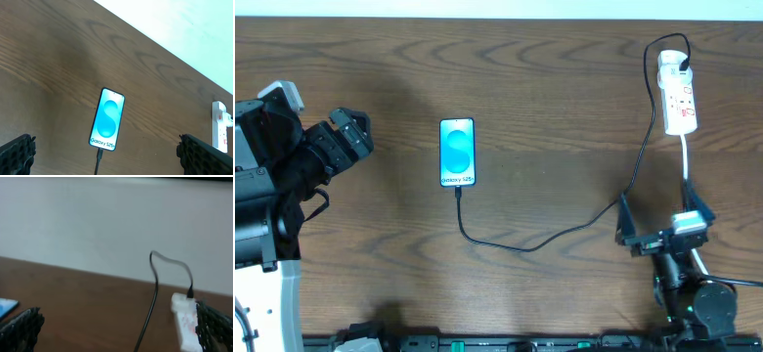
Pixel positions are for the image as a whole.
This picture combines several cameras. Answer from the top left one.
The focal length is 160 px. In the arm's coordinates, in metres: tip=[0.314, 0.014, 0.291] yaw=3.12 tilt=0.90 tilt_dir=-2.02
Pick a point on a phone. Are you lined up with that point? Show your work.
Phone: at (107, 119)
Where the gripper would land if lowered straight down: (41, 141)
Error right in the picture: about 0.160 m
Error up in the picture: about 0.059 m
Picture right, in the arm's axes = (cos(yaw), sin(yaw)) = (cos(3.12), sin(3.12)) = (-1.000, 0.022)
Picture up, in the arm's axes = (-sin(yaw), cos(yaw)) = (-0.022, -1.000)
Move = error right * picture right + error up * picture up = 0.160 * (-1.000, 0.022) + 0.059 * (-0.022, -1.000) = (-0.161, -0.055) m
New position = tip + move = (0.314, 0.014) + (-0.161, -0.055) = (0.153, -0.041) m
Distance to move = sqrt((-0.161)^2 + (-0.055)^2) = 0.170 m
Lined up (within 0.02 m)? 0.170 >= 0.02, so no
